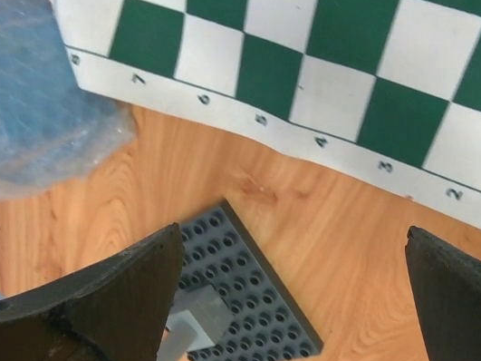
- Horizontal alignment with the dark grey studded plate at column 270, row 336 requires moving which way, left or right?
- Left, no doubt.
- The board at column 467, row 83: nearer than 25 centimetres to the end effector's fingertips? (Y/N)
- Y
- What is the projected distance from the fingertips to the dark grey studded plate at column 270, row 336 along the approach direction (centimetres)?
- I'd say 1.4 centimetres.
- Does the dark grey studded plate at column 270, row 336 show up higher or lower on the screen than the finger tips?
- The dark grey studded plate at column 270, row 336 is lower in the frame.
